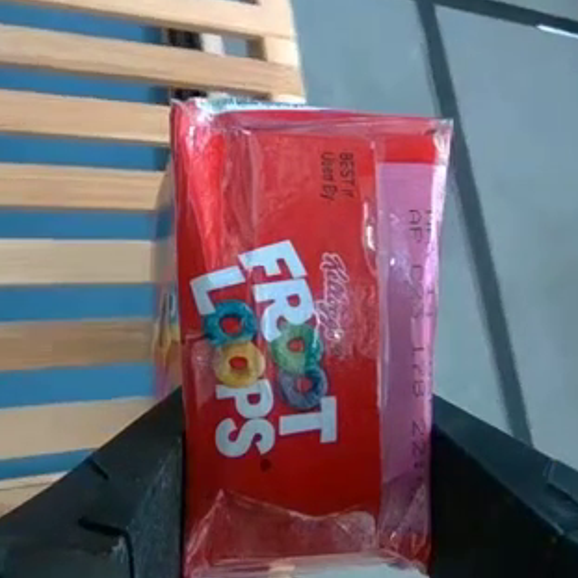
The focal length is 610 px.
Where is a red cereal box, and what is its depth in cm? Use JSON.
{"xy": [300, 287], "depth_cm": 8.5}
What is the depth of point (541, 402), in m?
1.606
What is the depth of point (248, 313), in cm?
8.4
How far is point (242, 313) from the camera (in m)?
0.084
